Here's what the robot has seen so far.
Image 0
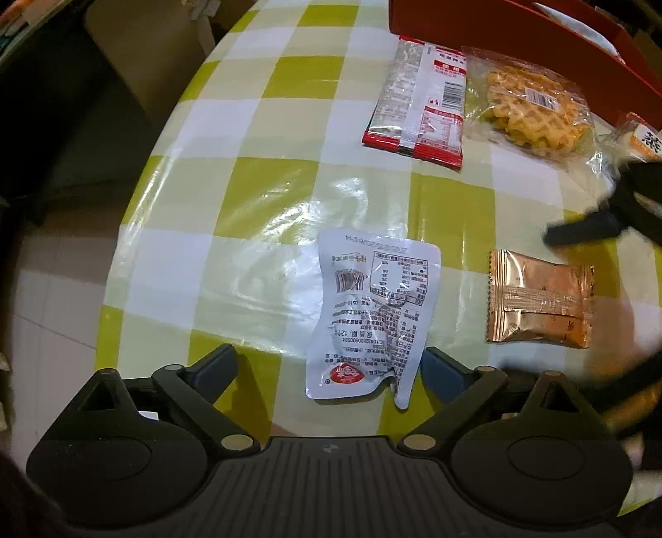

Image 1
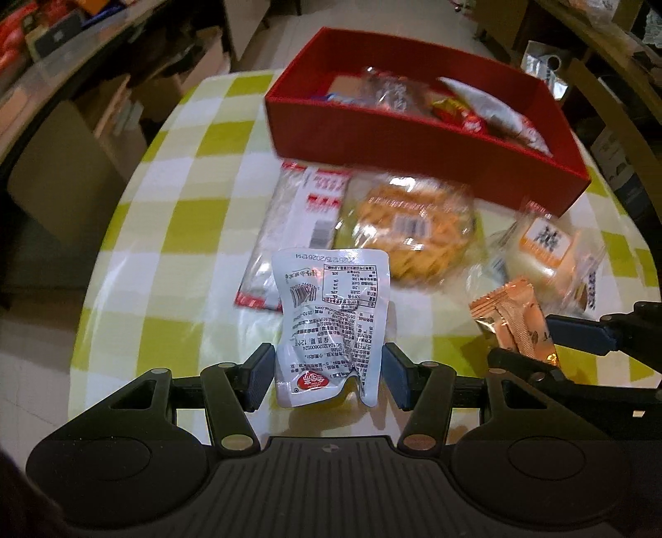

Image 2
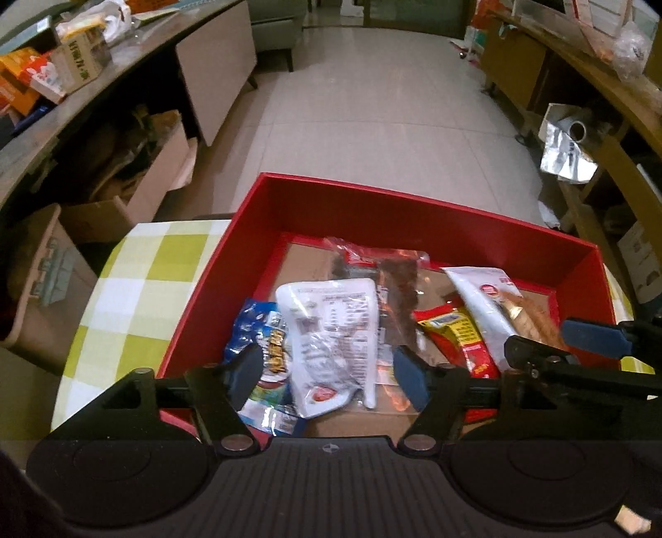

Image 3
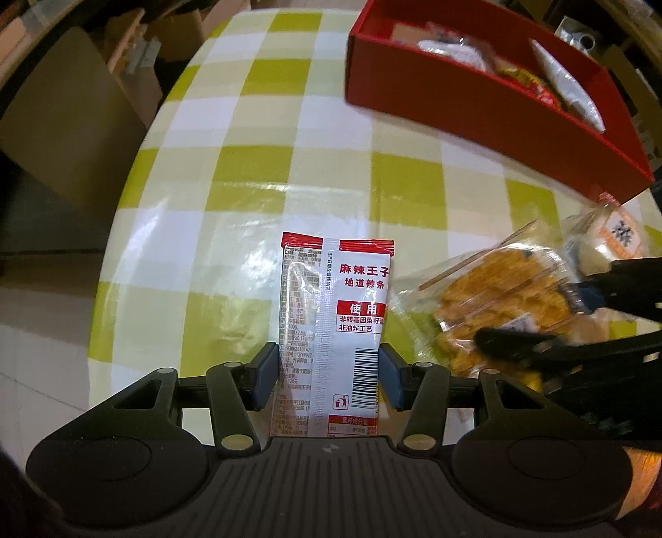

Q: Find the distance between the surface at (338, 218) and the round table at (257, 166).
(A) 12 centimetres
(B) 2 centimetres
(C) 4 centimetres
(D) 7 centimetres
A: D
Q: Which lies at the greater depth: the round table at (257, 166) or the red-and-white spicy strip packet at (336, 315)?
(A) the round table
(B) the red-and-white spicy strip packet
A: A
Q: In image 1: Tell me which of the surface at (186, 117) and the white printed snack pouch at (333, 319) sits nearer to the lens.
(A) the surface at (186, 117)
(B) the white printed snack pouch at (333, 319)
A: B
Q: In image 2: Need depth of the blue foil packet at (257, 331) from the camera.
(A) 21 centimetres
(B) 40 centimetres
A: A
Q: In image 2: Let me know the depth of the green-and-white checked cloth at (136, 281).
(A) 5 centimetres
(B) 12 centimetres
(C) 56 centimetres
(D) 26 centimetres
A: D
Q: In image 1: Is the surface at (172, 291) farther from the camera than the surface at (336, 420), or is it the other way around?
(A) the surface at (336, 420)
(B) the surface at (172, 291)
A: B
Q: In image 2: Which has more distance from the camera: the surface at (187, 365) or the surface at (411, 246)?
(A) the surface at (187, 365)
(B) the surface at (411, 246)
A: B
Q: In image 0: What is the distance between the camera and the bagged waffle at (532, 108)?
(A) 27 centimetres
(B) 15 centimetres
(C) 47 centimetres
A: B
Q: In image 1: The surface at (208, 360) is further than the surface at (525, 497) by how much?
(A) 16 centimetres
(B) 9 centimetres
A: A
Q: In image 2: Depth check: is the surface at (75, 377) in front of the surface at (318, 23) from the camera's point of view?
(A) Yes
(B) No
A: A
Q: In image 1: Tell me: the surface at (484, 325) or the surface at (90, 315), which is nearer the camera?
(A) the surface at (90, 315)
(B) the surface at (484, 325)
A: B
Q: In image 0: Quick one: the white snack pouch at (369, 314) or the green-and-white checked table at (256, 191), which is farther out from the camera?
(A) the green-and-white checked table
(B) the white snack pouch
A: A
